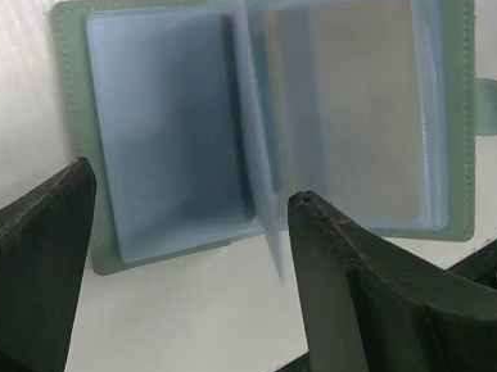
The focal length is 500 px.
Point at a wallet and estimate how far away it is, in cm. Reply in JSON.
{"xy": [216, 104], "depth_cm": 19.8}
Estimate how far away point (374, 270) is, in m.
0.086
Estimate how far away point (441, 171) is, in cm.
17.2
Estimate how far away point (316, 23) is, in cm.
18.2
